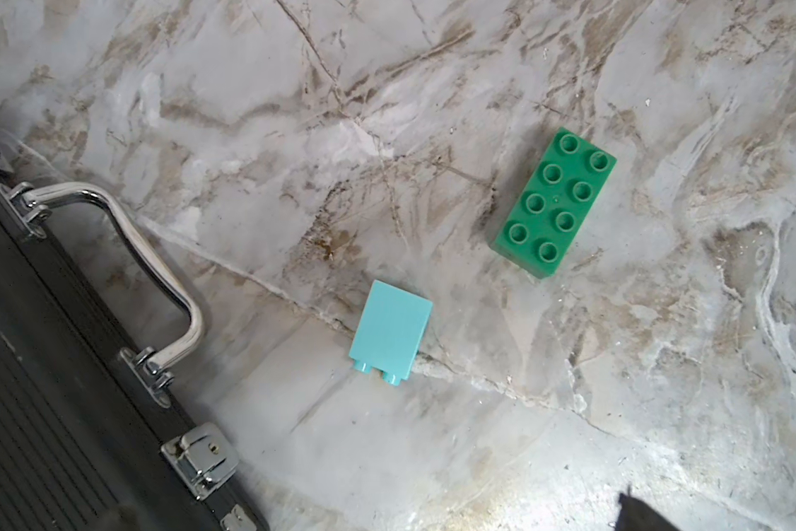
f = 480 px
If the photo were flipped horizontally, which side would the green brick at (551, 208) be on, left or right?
Left
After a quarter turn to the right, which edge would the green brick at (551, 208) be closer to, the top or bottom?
Bottom
